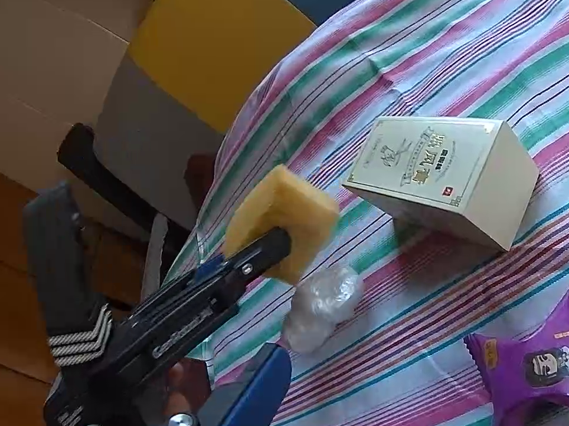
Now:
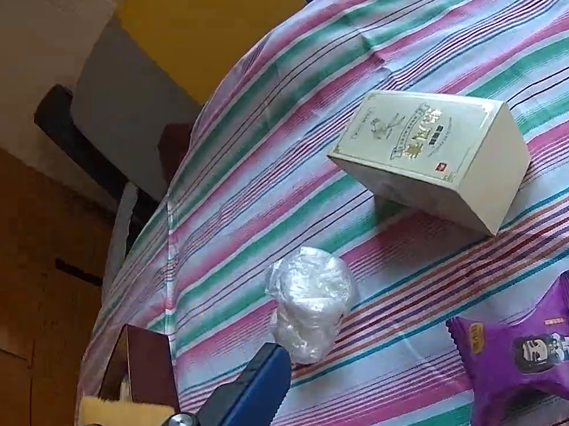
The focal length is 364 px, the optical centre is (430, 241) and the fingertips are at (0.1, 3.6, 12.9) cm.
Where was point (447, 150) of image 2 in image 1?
[452, 174]
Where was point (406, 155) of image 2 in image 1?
[415, 181]
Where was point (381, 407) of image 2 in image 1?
[408, 422]
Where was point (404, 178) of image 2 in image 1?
[414, 203]
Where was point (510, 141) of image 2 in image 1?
[514, 158]
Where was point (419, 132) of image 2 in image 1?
[425, 157]
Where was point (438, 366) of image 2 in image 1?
[460, 380]
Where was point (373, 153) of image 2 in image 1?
[385, 180]
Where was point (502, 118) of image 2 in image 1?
[503, 137]
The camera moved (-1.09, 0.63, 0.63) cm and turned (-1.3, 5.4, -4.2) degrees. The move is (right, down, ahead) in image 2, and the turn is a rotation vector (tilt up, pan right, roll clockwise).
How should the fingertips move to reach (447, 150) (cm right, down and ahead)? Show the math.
In image 1: (452, 174)
Lens distortion: small
With the camera's turn undone = (452, 174) rotated by (1.3, -5.4, 4.2) degrees = (423, 166)
Parallax in x = 423 - 447 = -24 px
Pixels from centre = 423 - 430 = -7 px
Depth = (focal length * move right - pixels from centre * move ahead) / parallax = (364 * (-1.09) - (-7) * 0.63) / (-24) = (-396.76 - (-4.41)) / (-24) = -392.35 / (-24) = 16.3 cm
Right of the camera = (x - centre x) * depth / focal length = (447 - 430) * 16.3 / 364 = 0.8 cm
Down from the camera = (y - centre y) * depth / focal length = (150 - 241) * 16.3 / 364 = -4.1 cm
From the fingertips = (right, down, depth) - fingertips = (0.8, -4.1, 16.3) - (0.1, 3.6, 12.9) = (0.7, -7.7, 3.4) cm
Between the fingers? no
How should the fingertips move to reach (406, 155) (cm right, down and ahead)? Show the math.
In image 1: (415, 181)
Lens distortion: small
With the camera's turn undone = (415, 181) rotated by (1.3, -5.4, 4.2) degrees = (385, 170)
Parallax in x = 385 - 406 = -21 px
Pixels from centre = 385 - 430 = -45 px
Depth = (focal length * move right - pixels from centre * move ahead) / parallax = (364 * (-1.09) - (-45) * 0.63) / (-21) = (-396.76 - (-28.35)) / (-21) = -368.41 / (-21) = 17.5 cm
Right of the camera = (x - centre x) * depth / focal length = (406 - 430) * 17.5 / 364 = -1.2 cm
Down from the camera = (y - centre y) * depth / focal length = (155 - 241) * 17.5 / 364 = -4.1 cm
From the fingertips = (right, down, depth) - fingertips = (-1.2, -4.1, 17.5) - (0.1, 3.6, 12.9) = (-1.3, -7.7, 4.6) cm
Between the fingers? no
